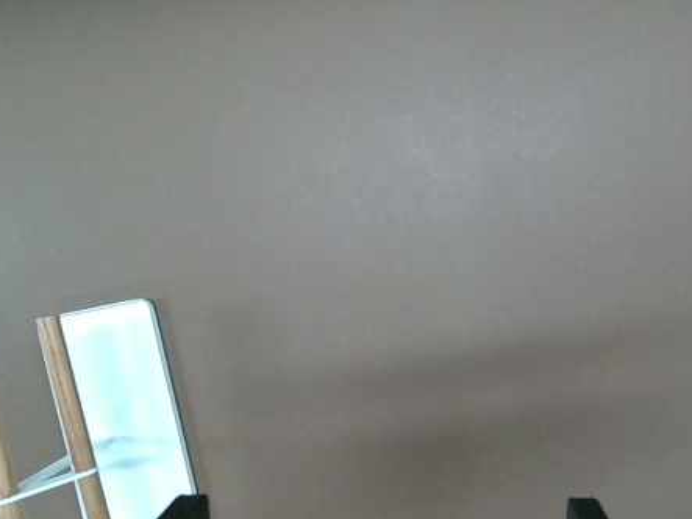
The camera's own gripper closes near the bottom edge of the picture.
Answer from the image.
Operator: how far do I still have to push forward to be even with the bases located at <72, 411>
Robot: around 27.2 centimetres
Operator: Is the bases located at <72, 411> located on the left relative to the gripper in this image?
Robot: yes
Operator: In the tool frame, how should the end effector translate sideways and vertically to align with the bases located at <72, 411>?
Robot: left: 25.2 centimetres; down: 5.8 centimetres
